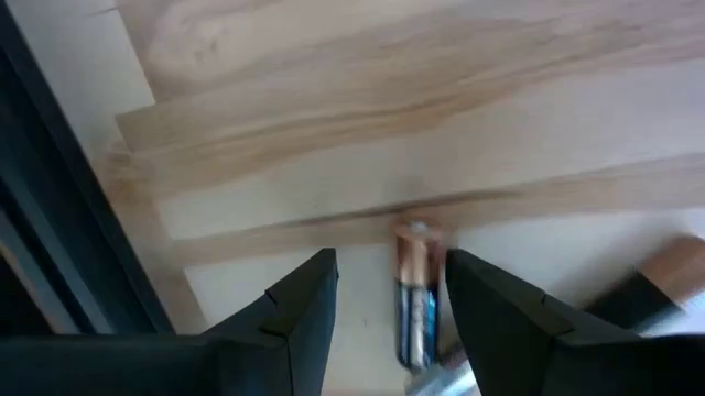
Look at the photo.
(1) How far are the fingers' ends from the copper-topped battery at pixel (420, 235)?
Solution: 1.3 centimetres
